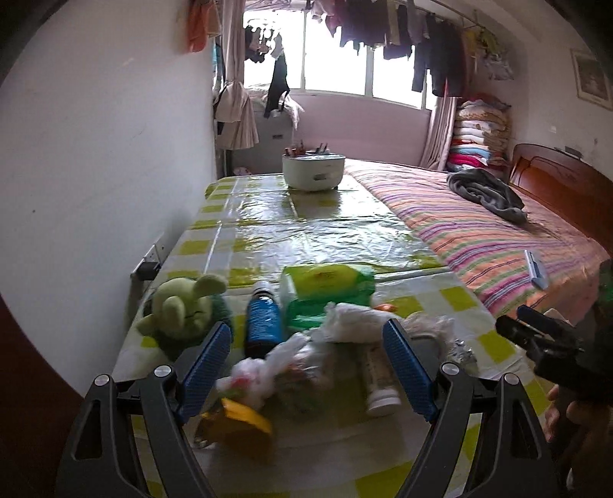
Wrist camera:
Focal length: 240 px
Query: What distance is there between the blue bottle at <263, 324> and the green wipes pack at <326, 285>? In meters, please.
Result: 0.104 m
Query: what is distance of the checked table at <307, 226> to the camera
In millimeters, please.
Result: 529 mm
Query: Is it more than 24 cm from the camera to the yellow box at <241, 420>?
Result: no
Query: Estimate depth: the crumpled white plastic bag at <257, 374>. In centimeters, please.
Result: 17.5 cm
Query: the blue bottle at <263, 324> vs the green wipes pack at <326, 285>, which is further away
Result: the green wipes pack
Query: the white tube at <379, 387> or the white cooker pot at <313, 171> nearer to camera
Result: the white tube
